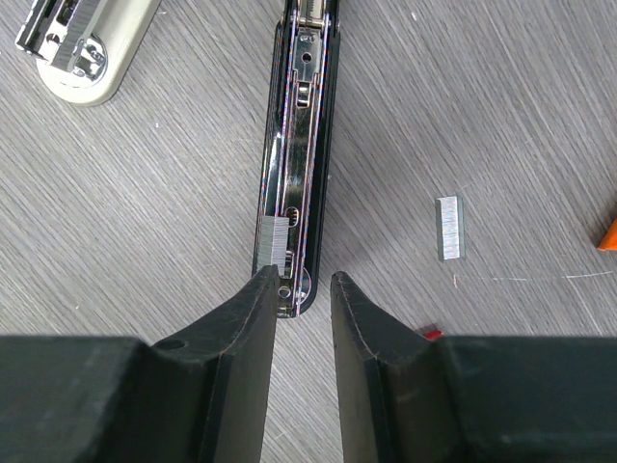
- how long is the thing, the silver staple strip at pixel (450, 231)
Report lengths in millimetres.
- around 35 millimetres
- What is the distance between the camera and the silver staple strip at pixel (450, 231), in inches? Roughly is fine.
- It's roughly 8 inches from the lens.
